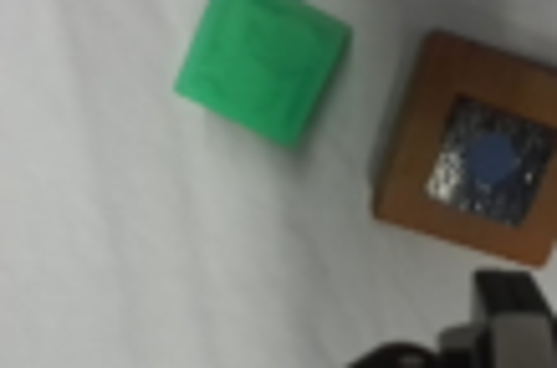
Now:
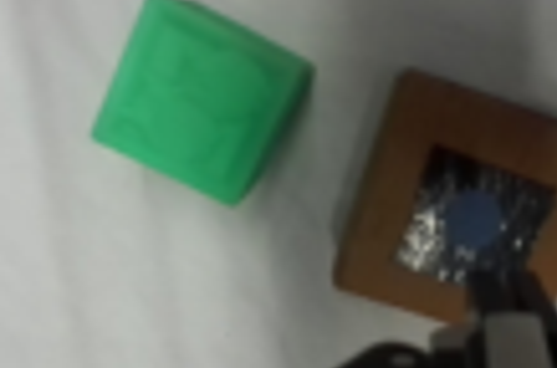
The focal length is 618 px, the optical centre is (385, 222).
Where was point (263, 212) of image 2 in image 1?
[312, 153]
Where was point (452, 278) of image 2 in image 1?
[472, 207]
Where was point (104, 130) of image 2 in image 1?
[185, 84]
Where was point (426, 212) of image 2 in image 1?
[450, 151]
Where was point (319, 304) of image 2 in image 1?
[358, 235]
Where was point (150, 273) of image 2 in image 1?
[214, 211]
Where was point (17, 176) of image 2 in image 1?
[103, 129]
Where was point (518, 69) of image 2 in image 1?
[527, 29]
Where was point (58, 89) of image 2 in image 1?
[137, 54]
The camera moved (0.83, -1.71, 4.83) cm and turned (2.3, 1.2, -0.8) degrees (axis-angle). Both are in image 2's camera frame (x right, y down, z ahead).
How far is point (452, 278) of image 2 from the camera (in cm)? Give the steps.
In image 1: (472, 207)
Lens distortion: small
With the camera's turn undone = (472, 207) rotated by (-2.3, -1.2, 0.8) degrees = (459, 233)
Shift in y = 233 - 278 = -45 px
Pixels from centre = 233 - 222 = 11 px
Depth = (focal length · move down - pixels from centre · move ahead) / shift = (618 · (-1.71) - 11 · 4.83) / (-45) = (-1056.78 - 53.13) / (-45) = -1109.91 / (-45) = 24.7 cm
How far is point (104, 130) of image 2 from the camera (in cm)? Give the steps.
In image 1: (185, 84)
Lens distortion: small
With the camera's turn undone = (185, 84) rotated by (-2.3, -1.2, 0.8) degrees = (174, 106)
Shift in x = 174 - 104 = 70 px
Pixels from centre = 174 - 385 = -211 px
Depth = (focal length · move right - pixels from centre · move ahead) / shift = (618 · 0.83 - (-211) · 4.83) / 70 = (512.94 - (-1019.13)) / 70 = 1532.07 / 70 = 21.9 cm
